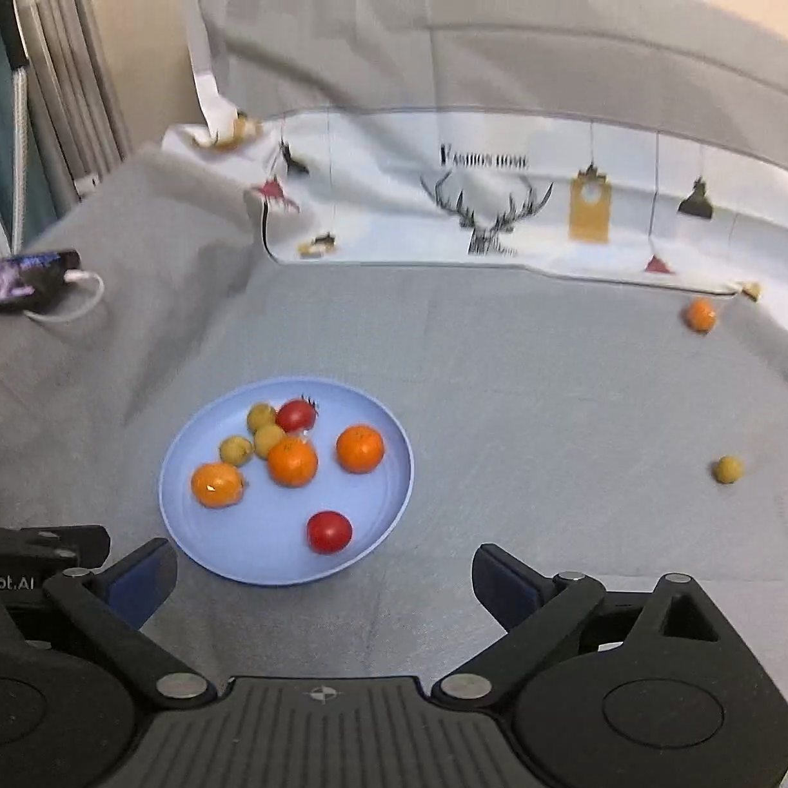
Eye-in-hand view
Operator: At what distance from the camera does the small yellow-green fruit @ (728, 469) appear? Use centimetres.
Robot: The depth is 32 cm.
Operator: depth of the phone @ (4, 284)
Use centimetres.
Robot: It's 35 cm away.
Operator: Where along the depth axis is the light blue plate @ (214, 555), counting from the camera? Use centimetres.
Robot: I'd say 35 cm.
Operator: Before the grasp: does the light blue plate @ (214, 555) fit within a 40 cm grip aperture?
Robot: Yes.
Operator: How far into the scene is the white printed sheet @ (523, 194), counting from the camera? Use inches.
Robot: Roughly 23 in.
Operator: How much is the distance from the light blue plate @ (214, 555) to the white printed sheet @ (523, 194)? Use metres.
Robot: Close to 0.61 m.
